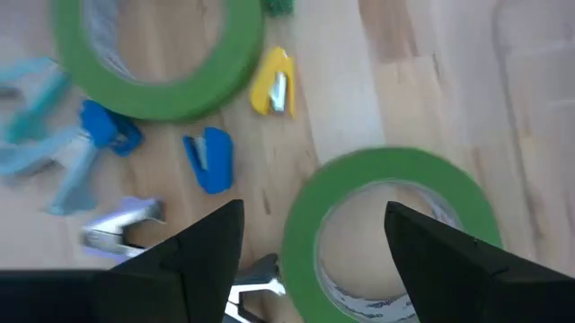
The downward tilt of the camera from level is 86 deg.
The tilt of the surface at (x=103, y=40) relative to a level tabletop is 88 deg.
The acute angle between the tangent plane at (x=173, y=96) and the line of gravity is 89 deg.
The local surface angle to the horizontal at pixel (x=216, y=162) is 2 deg.
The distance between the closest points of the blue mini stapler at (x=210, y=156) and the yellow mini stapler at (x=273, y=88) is 2.1 cm.
